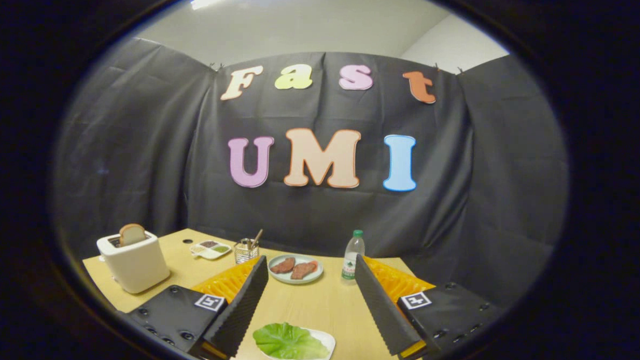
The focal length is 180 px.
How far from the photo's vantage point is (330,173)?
33.09 inches

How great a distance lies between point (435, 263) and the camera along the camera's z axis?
2.356 feet

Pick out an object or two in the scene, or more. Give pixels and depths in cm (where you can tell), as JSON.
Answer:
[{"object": "white rectangular tray", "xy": [329, 339]}, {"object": "clear plastic water bottle", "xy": [352, 256]}, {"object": "cream plastic toaster", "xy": [134, 263]}, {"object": "small white divided dish", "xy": [210, 249], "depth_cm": 60.6}, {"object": "clear glass cup", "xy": [246, 251]}, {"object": "round pale-green plate", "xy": [295, 268], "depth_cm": 56.4}]

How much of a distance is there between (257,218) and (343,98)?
2.868 feet

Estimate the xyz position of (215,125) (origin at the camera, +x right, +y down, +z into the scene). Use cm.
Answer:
(-69.5, -43.4, 97.9)

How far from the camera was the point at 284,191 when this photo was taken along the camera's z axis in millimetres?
874

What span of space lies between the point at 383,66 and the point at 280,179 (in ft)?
3.23

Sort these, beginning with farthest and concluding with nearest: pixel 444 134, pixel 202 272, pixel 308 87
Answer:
pixel 308 87
pixel 444 134
pixel 202 272

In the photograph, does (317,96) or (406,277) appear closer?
(406,277)

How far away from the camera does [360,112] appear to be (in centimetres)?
82.1

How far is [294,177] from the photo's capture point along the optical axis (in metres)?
0.87

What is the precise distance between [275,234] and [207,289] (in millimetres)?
862

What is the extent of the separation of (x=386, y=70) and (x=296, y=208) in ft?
3.47

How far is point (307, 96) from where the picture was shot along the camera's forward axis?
87.0 cm

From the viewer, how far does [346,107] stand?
83.5cm

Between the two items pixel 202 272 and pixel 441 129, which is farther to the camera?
pixel 441 129

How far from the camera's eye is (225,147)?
3.108 ft

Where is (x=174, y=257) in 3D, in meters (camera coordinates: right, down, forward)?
(-0.602, 0.354, 0.464)
